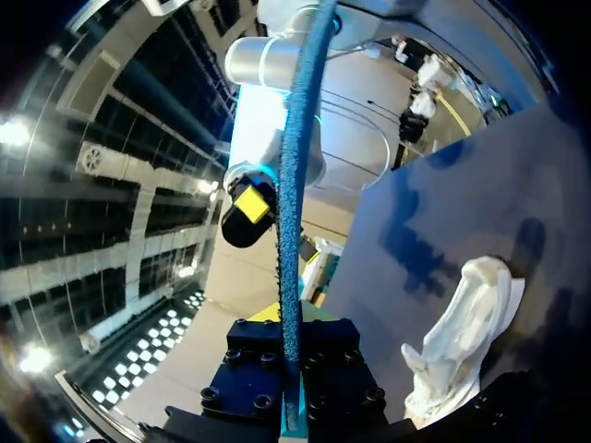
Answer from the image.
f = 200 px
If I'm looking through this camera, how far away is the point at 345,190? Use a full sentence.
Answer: Looking through the camera, the point at 345,190 is about 210.3cm away.
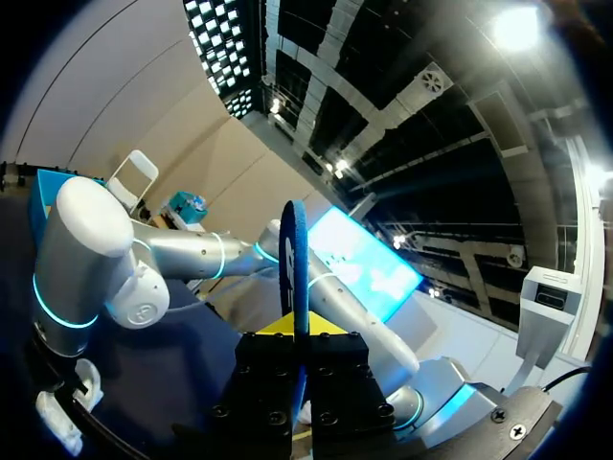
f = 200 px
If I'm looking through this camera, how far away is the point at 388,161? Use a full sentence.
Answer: Looking through the camera, the point at 388,161 is about 548.9cm away.
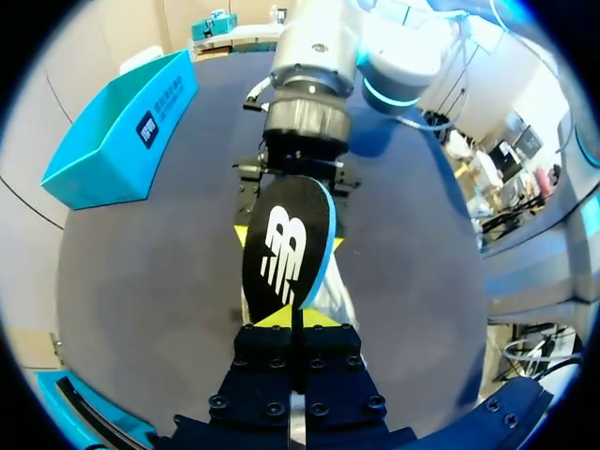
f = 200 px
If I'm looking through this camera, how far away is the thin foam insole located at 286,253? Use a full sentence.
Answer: Looking through the camera, the thin foam insole located at 286,253 is about 12.1cm away.
